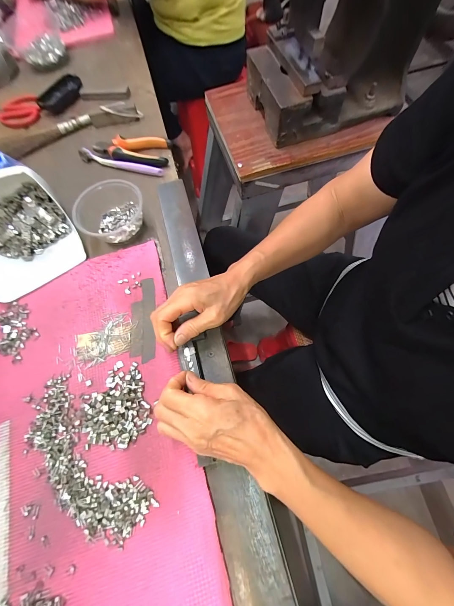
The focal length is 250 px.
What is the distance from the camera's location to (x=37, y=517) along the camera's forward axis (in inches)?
10.85

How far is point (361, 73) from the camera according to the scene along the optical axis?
478 millimetres

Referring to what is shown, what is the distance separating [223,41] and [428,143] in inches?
40.74

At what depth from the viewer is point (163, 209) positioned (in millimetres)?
433

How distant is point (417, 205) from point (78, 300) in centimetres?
43.4

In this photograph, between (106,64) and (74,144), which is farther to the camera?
(106,64)

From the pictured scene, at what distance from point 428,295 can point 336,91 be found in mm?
455

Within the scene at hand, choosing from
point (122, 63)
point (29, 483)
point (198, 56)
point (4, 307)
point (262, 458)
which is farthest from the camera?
point (198, 56)

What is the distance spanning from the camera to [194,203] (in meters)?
1.288

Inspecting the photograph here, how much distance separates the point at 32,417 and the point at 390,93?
82.1cm

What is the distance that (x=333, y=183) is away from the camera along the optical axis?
0.363 m

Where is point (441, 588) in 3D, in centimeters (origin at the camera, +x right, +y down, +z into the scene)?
(17.0, 22.5, 19.6)

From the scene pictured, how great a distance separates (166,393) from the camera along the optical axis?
25.2 cm

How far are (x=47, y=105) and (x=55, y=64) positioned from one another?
175 mm

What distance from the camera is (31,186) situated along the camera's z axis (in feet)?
1.361

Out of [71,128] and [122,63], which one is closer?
[71,128]

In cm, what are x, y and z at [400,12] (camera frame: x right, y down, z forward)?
(28.4, -47.4, 40.6)

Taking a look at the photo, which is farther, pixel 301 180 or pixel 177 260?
pixel 301 180

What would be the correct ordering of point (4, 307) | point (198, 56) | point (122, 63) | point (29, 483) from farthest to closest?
point (198, 56), point (122, 63), point (4, 307), point (29, 483)

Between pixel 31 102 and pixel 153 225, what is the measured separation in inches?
18.37

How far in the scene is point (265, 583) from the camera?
9.88 inches

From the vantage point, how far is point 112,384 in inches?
12.53

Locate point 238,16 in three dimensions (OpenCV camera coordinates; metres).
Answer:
(0.038, -0.961, 0.835)
